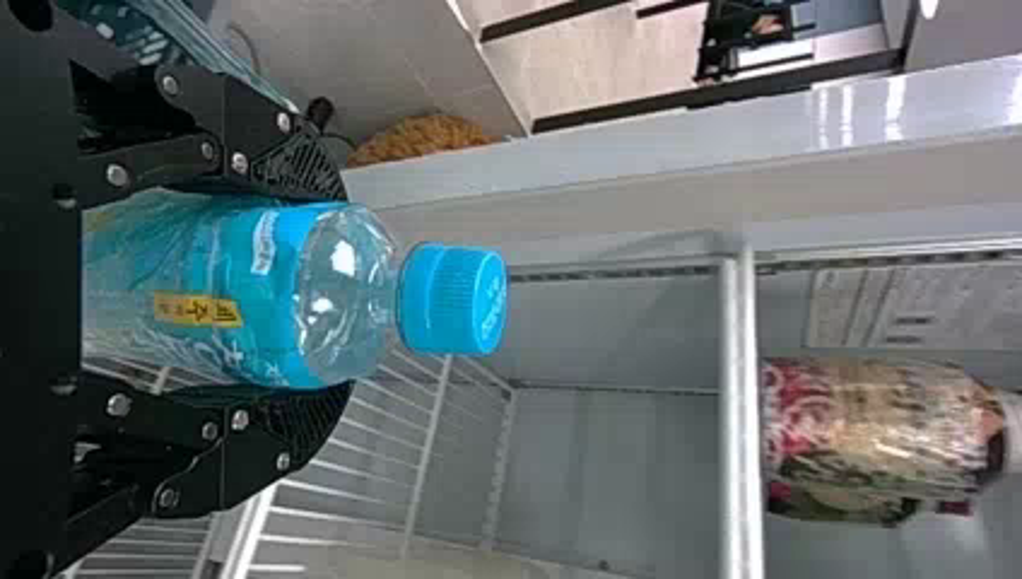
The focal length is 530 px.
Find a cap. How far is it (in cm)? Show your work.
Position in the image: (451, 290)
Edges: (398, 299), (504, 299)
Apparent span = 504 - 398 = 106 px
Actual span ~ 3.2 cm
Distance from the camera = focal length * actual span / apparent span = 530 * 3.2 / 106 = 16.0 cm
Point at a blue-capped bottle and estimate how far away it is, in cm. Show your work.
Position in the image: (249, 290)
Edges: (287, 384), (299, 206)
Apparent span = sqrt((299 - 287)**2 + (384 - 206)**2) = 178 px
Actual span ~ 4.9 cm
Distance from the camera = focal length * actual span / apparent span = 530 * 4.9 / 178 = 14.6 cm
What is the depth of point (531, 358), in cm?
55.5
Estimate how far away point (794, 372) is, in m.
0.262
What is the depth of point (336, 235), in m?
0.144
